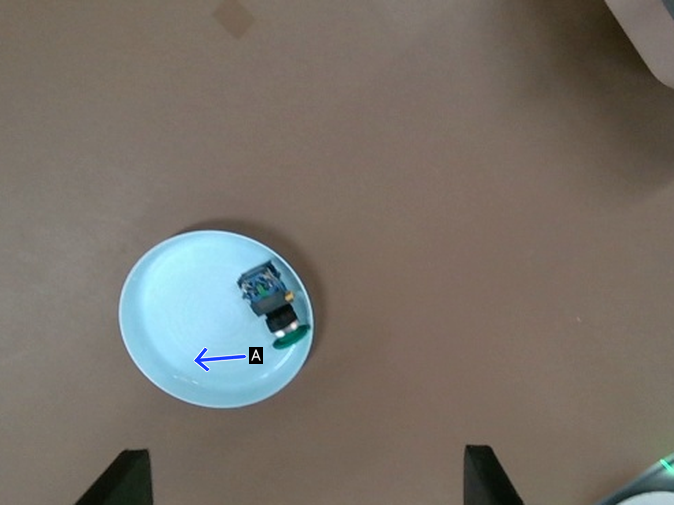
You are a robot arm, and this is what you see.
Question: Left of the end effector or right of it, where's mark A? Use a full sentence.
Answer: To bring the tool in line with mark A, nudge it left.

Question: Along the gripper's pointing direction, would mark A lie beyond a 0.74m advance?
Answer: no

